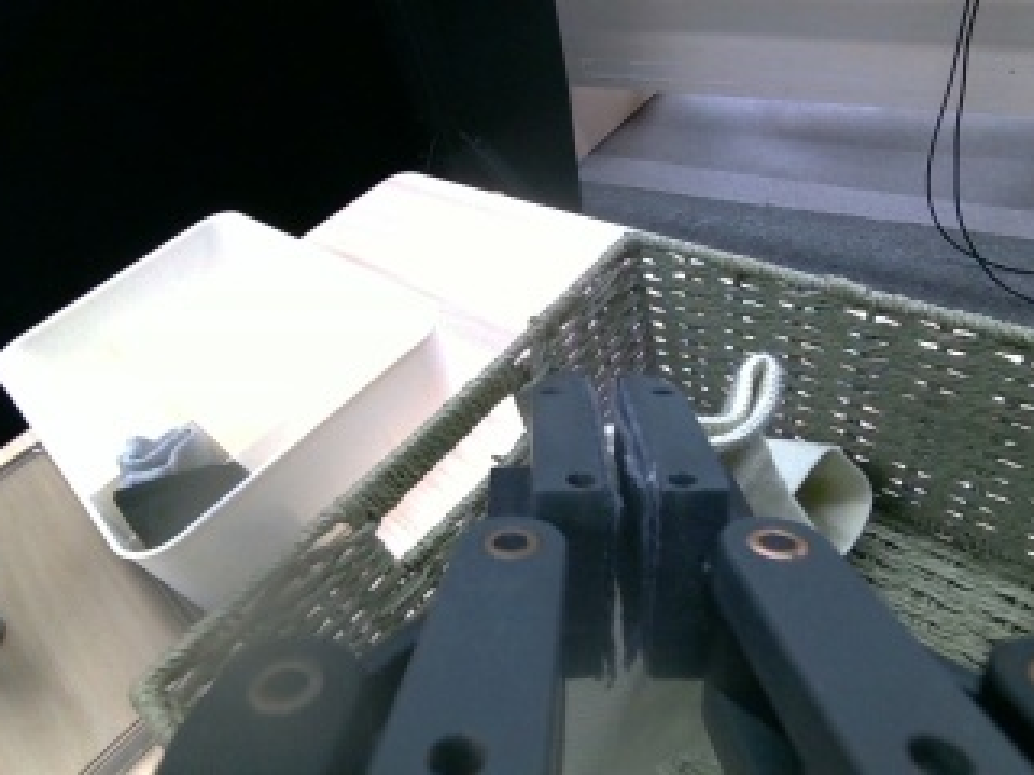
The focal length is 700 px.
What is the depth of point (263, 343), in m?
0.511
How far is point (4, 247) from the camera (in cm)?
108.8
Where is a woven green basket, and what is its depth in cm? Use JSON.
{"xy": [1032, 440], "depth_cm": 24.5}
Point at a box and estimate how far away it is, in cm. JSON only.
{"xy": [247, 337], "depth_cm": 52.2}
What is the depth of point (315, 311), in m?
0.512
